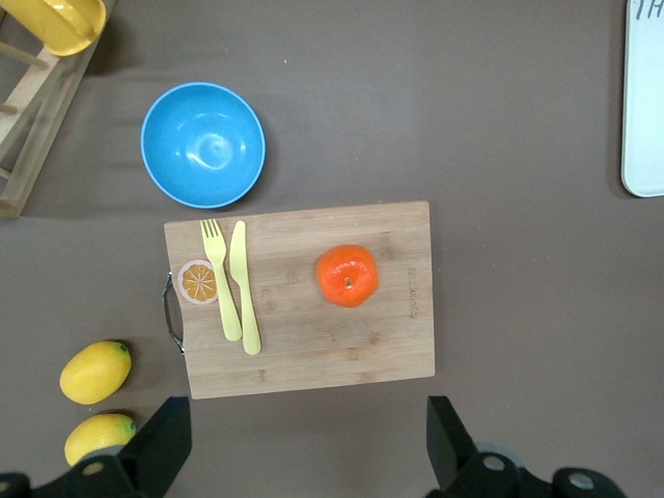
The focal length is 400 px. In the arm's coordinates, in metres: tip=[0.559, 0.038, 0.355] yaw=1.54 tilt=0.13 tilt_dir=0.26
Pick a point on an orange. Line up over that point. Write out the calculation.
Orange: at (347, 272)
Spot straight below the gripper: (317, 246)
Offset right in the picture ≈ 0.034 m
Offset up in the picture ≈ -0.020 m
Picture right, in the arm's axes = (cos(yaw), sin(yaw)) = (cos(1.54), sin(1.54)) = (0.031, 1.000)
Picture up, in the arm's axes = (-sin(yaw), cos(yaw)) = (-1.000, 0.031)
Move = offset right × picture right + offset up × picture up = 0.034 × (0.031, 1.000) + (-0.020) × (-1.000, 0.031) = (0.021, 0.033) m
New position = tip + move = (0.559, 0.038) + (0.021, 0.033) = (0.580, 0.071) m
Length of the move = √(0.021² + 0.033²) = 0.039 m
Lined up to begin with (within 0.02 m)? 0.039 ≥ 0.02, so no
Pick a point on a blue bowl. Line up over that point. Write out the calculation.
Blue bowl: at (201, 134)
Spot straight below the gripper: (317, 246)
Offset right in the picture ≈ -0.131 m
Offset up in the picture ≈ 0.137 m
Picture right, in the arm's axes = (cos(yaw), sin(yaw)) = (cos(1.54), sin(1.54)) = (0.031, 1.000)
Picture up, in the arm's axes = (-sin(yaw), cos(yaw)) = (-1.000, 0.031)
Move = offset right × picture right + offset up × picture up = -0.131 × (0.031, 1.000) + 0.137 × (-1.000, 0.031) = (-0.141, -0.127) m
New position = tip + move = (0.559, 0.038) + (-0.141, -0.127) = (0.418, -0.089) m
Length of the move = √((-0.141)² + (-0.127)²) = 0.190 m
Lined up to begin with (within 0.02 m)? 0.190 ≥ 0.02, so no
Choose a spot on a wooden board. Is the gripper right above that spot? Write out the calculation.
Wooden board: at (319, 342)
Spot straight below the gripper: (317, 246)
Offset right in the picture ≈ 0.000 m
Offset up in the picture ≈ -0.128 m
Picture right, in the arm's axes = (cos(yaw), sin(yaw)) = (cos(1.54), sin(1.54)) = (0.031, 1.000)
Picture up, in the arm's axes = (-sin(yaw), cos(yaw)) = (-1.000, 0.031)
Move = offset right × picture right + offset up × picture up = 0.000 × (0.031, 1.000) + (-0.128) × (-1.000, 0.031) = (0.128, -0.004) m
New position = tip + move = (0.559, 0.038) + (0.128, -0.004) = (0.687, 0.034) m
Length of the move = √(0.128² + (-0.004)²) = 0.128 m
Lined up (within 0.02 m)? 0.128 ≥ 0.02, so no
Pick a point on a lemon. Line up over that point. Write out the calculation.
Lemon: at (95, 372)
Spot straight below the gripper: (317, 246)
Offset right in the picture ≈ -0.268 m
Offset up in the picture ≈ -0.140 m
Picture right, in the arm's axes = (cos(yaw), sin(yaw)) = (cos(1.54), sin(1.54)) = (0.031, 1.000)
Picture up, in the arm's axes = (-sin(yaw), cos(yaw)) = (-1.000, 0.031)
Move = offset right × picture right + offset up × picture up = -0.268 × (0.031, 1.000) + (-0.140) × (-1.000, 0.031) = (0.132, -0.272) m
New position = tip + move = (0.559, 0.038) + (0.132, -0.272) = (0.691, -0.234) m
Length of the move = √(0.132² + (-0.272)²) = 0.302 m
Lined up to begin with (within 0.02 m)? 0.302 ≥ 0.02, so no
